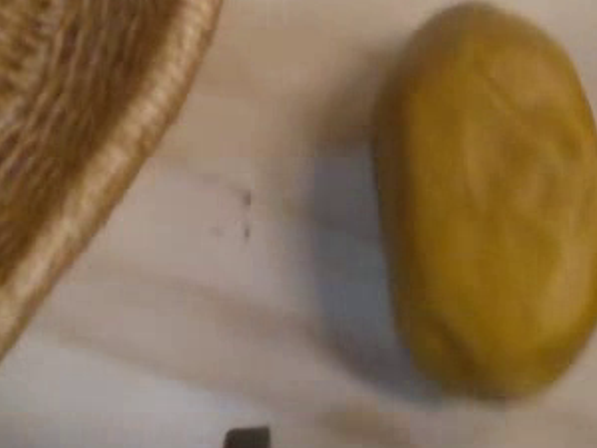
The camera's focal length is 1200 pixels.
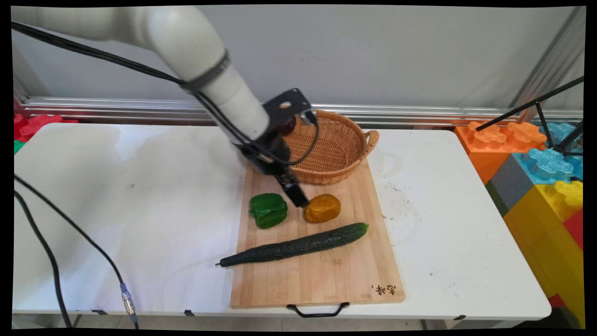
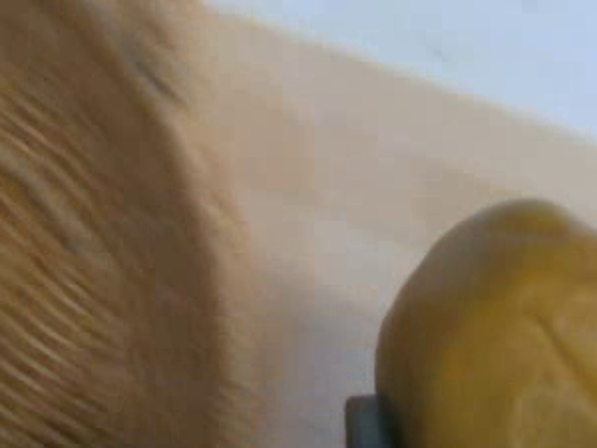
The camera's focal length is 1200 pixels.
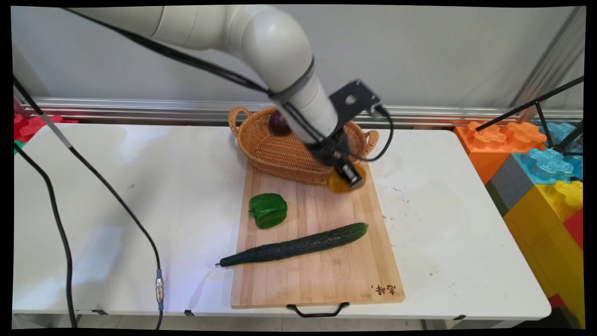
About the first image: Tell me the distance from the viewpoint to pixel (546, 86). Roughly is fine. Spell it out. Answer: ten inches
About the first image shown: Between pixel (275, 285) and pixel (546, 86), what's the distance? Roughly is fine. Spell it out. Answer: three inches
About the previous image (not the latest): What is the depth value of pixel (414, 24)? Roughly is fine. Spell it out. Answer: fourteen inches
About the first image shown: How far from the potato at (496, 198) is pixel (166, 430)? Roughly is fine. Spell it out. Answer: four inches
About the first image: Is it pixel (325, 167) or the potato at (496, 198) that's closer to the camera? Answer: the potato at (496, 198)
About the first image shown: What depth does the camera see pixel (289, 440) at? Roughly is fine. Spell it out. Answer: eleven inches
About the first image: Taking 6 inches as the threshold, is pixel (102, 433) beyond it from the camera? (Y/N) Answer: Y
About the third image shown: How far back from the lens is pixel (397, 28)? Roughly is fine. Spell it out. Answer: fourteen inches
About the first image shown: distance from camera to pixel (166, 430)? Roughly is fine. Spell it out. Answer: eleven inches
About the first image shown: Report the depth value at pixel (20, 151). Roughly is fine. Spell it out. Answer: eleven inches
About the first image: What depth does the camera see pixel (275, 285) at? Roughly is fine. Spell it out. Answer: twelve inches
